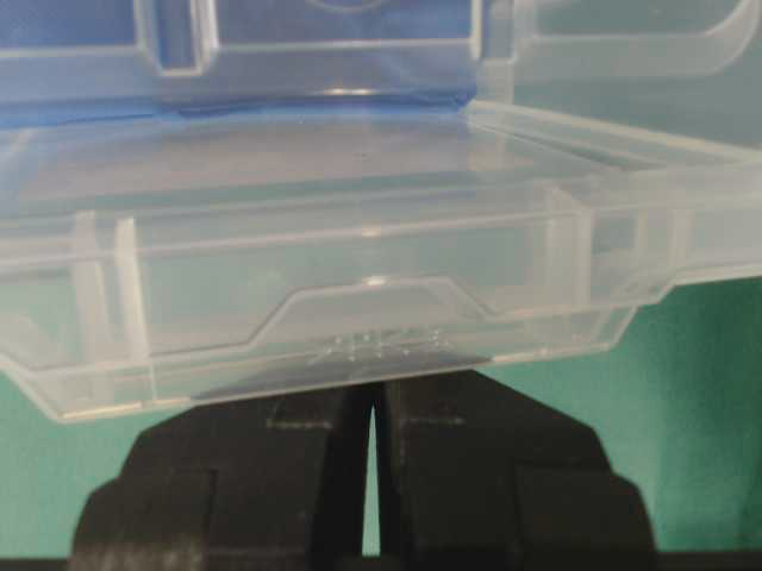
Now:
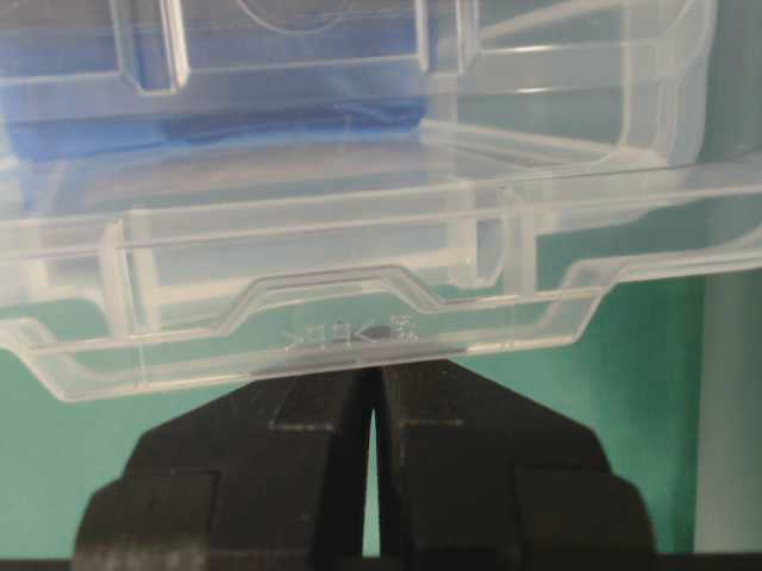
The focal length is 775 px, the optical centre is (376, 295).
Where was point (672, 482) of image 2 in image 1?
[743, 498]
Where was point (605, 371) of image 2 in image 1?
[677, 376]
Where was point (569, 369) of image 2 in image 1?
[637, 372]
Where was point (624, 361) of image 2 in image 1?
[699, 364]
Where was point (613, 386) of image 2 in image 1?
[685, 392]
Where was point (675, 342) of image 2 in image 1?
[758, 344]
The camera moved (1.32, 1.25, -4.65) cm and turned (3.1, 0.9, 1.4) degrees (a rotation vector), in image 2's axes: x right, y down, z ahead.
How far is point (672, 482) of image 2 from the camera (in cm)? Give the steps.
Match in image 1: (743, 498)
Lens distortion: small
Corrected for the turn = (743, 498) rotated by (-3.1, -0.9, -1.4) degrees = (739, 533)
Parallax in x = 739 - 672 = 67 px
Pixels from centre = 739 - 376 = 363 px
Depth = (focal length * move right - pixels from centre * move ahead) / parallax = (775 * 1.32 - 363 * (-4.65)) / 67 = (1023 - (-1687.95)) / 67 = 2710.95 / 67 = 40.5 cm
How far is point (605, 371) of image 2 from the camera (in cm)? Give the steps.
Match in image 1: (677, 376)
Lens distortion: small
Corrected for the turn = (677, 376) rotated by (-3.1, -0.9, -1.4) degrees = (667, 411)
Parallax in x = 667 - 605 = 62 px
Pixels from centre = 667 - 376 = 291 px
Depth = (focal length * move right - pixels from centre * move ahead) / parallax = (775 * 1.32 - 291 * (-4.65)) / 62 = (1023 - (-1353.15)) / 62 = 2376.15 / 62 = 38.3 cm
